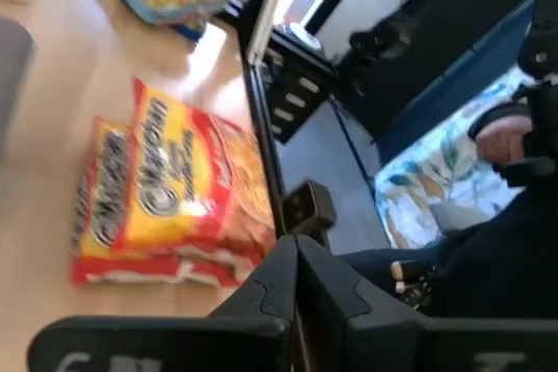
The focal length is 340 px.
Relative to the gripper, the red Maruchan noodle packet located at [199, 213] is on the left.
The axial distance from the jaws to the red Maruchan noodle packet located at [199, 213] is 9.2 centimeters.
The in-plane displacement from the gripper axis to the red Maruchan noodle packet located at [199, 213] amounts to 4.8 centimeters left and 2.9 centimeters down.
